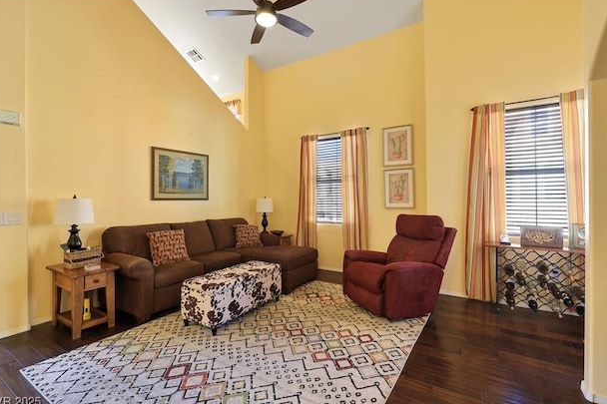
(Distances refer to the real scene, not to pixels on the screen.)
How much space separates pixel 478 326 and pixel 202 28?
5.81 m

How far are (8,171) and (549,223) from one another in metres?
5.64

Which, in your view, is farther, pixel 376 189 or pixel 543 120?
pixel 376 189

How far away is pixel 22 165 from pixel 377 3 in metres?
4.72

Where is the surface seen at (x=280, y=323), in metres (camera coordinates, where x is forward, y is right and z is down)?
(2.82, -0.24, 1.25)

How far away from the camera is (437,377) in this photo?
1.93 metres

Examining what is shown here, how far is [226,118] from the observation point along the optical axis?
5035 millimetres

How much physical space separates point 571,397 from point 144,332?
132 inches

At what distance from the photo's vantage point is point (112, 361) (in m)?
2.15

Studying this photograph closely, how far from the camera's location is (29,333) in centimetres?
263

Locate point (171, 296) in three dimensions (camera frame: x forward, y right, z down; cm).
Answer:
(310, -149, 107)

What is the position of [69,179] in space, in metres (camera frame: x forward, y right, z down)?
(3.06, -2.61, -0.25)

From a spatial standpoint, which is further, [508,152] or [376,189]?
[376,189]

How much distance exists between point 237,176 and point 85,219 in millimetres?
2780

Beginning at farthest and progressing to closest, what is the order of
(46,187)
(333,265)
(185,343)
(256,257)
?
(333,265) > (256,257) > (46,187) > (185,343)

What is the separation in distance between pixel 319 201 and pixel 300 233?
729 mm

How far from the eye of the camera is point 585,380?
5.77 ft

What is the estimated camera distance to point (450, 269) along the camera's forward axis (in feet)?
11.9

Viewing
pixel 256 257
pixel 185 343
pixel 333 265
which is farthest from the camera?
pixel 333 265

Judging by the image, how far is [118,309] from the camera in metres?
3.09

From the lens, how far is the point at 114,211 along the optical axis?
3.48 meters

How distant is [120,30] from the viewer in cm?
353
